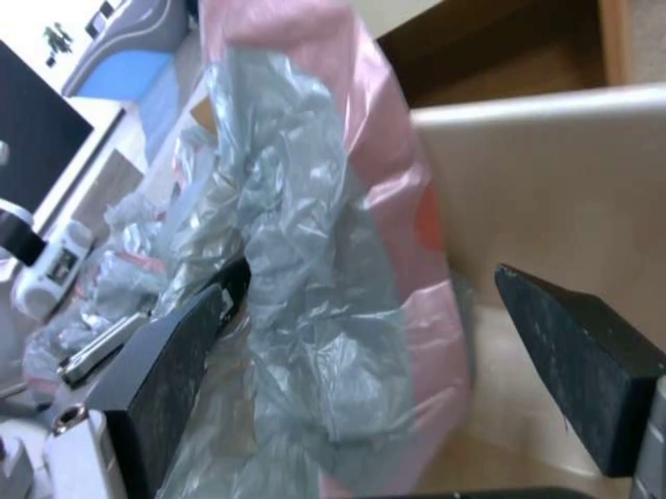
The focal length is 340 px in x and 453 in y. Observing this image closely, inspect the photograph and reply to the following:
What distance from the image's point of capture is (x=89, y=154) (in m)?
4.623

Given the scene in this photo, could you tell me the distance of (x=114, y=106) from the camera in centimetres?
481.2

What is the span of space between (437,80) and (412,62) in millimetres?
95

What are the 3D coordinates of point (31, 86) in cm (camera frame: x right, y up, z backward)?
(-372.2, 151.6, -410.9)

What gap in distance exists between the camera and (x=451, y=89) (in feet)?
1.989

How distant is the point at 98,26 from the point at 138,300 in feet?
15.743

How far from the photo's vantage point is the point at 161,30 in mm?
4479

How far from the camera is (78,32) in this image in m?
4.203

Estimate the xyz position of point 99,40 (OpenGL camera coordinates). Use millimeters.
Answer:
(-2973, 2003, -4229)

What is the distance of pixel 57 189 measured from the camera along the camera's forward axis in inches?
171.19

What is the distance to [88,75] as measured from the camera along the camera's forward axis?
4.321m

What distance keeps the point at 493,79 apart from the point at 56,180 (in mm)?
5443

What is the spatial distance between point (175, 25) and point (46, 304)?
3.719m

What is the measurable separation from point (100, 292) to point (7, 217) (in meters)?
1.523

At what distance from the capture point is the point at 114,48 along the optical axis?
430.5 centimetres

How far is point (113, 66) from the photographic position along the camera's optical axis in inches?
172.30

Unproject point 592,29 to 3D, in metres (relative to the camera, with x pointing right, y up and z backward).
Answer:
(0.365, 0.235, -0.473)
